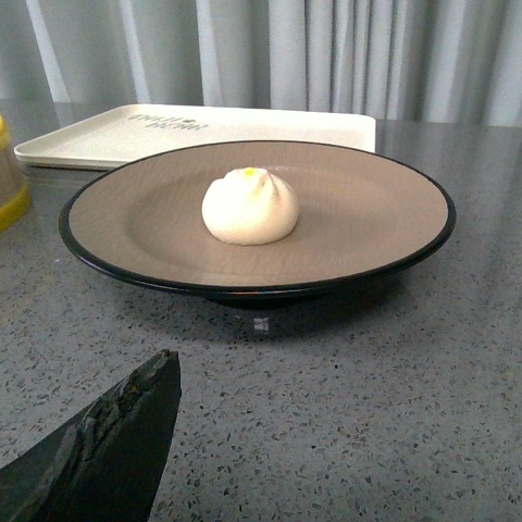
Sideways bump of the white pleated bun with the gripper: leading edge is right or left, camera view? left
Is the gripper's right side, from the camera's view, the side facing the white pleated bun? no
